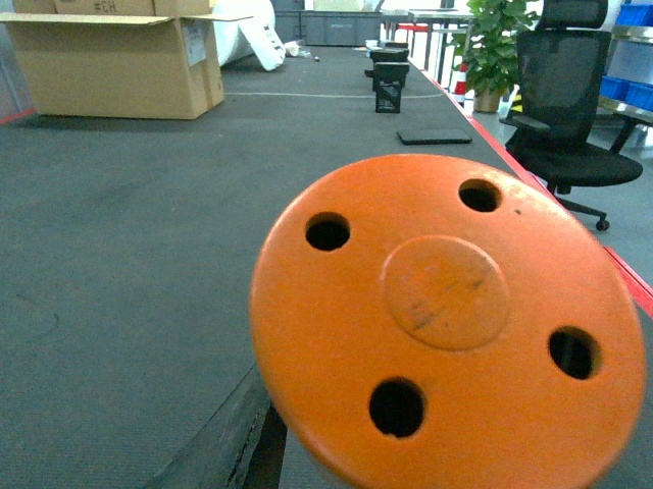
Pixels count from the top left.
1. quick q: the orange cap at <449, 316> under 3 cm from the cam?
Nope
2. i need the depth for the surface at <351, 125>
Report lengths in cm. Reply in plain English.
Close to 107.6 cm.
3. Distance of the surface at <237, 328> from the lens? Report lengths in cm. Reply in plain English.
It's about 42.5 cm away.
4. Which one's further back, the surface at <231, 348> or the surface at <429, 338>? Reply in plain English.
The more distant is the surface at <231, 348>.
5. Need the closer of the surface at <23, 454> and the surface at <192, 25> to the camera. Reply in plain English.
The nearer one is the surface at <23, 454>.
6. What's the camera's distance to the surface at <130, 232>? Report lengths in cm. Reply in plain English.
It's about 59.5 cm away.
